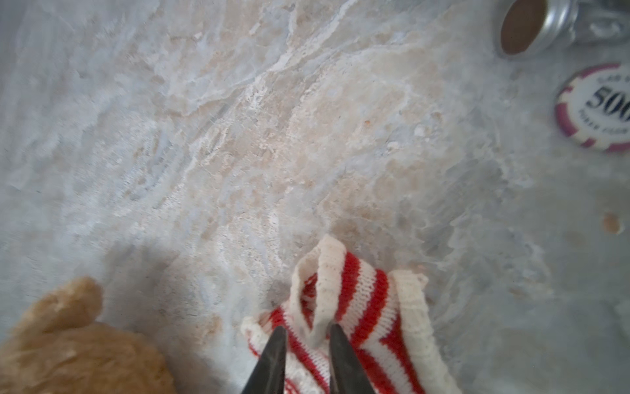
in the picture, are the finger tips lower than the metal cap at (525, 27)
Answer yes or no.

Yes.

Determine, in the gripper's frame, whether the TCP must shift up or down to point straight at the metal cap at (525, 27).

Up.

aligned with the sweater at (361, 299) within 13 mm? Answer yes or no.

No.

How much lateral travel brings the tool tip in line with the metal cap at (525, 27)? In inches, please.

4.3 in to the right.

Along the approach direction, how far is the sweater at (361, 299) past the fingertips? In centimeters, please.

About 1.3 cm.

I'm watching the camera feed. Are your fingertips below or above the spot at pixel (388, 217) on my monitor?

Below.

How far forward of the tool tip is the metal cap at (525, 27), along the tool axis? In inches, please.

About 2.8 in.

